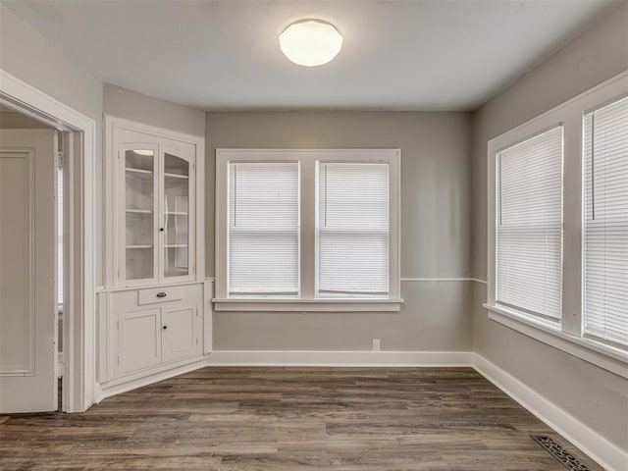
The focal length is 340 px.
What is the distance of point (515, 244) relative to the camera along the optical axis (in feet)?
9.39

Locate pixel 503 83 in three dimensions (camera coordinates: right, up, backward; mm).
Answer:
(1631, 1303, -2895)

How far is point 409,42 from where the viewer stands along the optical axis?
2.26 m

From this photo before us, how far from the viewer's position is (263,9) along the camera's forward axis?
193 cm

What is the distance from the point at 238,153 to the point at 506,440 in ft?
10.8

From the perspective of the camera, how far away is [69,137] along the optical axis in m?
2.61

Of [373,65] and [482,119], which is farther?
[482,119]

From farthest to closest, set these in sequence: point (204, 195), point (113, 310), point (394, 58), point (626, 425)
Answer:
1. point (204, 195)
2. point (113, 310)
3. point (394, 58)
4. point (626, 425)

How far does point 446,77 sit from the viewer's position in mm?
2768

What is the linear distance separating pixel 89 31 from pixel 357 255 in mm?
2810

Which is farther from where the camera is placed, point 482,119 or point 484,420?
point 482,119

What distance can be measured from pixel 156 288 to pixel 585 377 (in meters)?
3.38

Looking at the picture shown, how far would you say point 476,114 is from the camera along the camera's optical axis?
11.5ft

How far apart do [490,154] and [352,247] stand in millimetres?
1589

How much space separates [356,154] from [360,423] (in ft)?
8.07

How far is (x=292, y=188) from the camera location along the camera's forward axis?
11.7ft

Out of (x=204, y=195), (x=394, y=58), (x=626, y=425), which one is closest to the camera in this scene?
(x=626, y=425)

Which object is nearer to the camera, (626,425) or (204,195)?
(626,425)

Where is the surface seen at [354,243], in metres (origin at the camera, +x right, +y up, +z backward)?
(0.43, -0.09, -3.56)

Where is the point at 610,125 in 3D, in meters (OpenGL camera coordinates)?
(1.74, 0.65, -1.97)

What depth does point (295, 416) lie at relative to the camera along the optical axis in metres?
2.54

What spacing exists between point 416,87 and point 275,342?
2827 millimetres

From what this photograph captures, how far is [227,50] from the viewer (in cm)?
237
